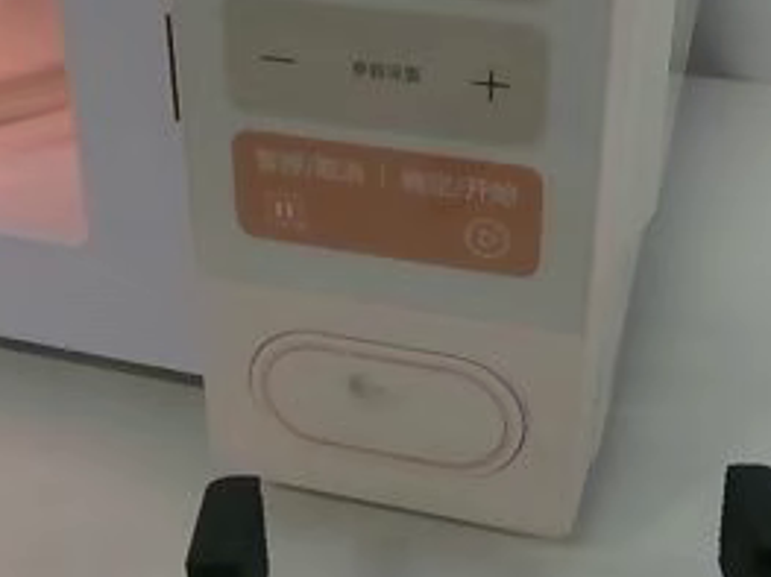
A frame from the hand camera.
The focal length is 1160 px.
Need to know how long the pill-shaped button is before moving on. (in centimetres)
about 5.7 cm
